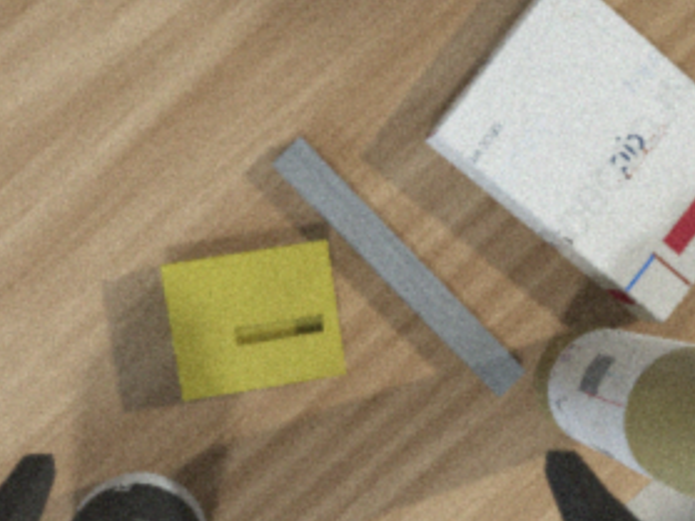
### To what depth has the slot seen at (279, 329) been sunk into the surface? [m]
0.006

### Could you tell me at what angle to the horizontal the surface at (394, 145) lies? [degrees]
0

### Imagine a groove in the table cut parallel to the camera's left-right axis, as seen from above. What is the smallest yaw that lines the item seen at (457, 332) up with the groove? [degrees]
45

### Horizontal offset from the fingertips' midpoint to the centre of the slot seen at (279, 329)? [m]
0.012

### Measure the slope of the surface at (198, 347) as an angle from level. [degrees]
0

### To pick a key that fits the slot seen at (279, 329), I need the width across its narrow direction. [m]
0.007

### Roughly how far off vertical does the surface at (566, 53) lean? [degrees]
90

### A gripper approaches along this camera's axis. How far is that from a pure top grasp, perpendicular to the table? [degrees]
9

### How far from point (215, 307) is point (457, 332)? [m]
0.099

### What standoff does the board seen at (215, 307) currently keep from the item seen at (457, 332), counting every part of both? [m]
0.006

